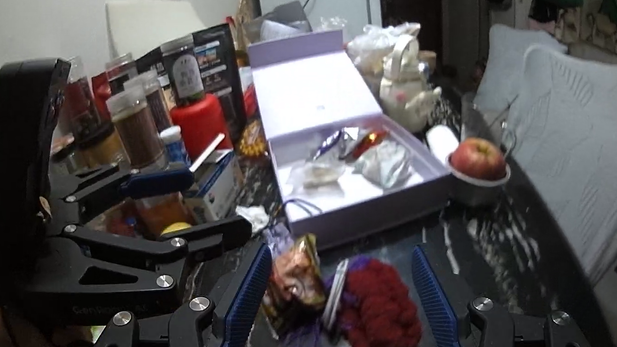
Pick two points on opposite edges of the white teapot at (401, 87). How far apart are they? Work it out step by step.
Physical size: about 9.6 cm
Endpoints: (379, 98), (424, 76)
Size in pixels = sqrt((424 - 379)^2 + (98 - 76)^2) = 50 px
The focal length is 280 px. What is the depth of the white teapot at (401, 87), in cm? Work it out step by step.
Distance = focal length * physical size / size in pixels = 280 * 9.6 / 50 = 53.8 cm
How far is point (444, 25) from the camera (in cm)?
334.7
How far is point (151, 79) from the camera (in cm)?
33.1
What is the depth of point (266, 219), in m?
0.384
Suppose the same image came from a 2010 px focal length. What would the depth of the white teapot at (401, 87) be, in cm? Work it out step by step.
Distance = focal length * physical size / size in pixels = 2010 * 9.6 / 50 = 385.9 cm
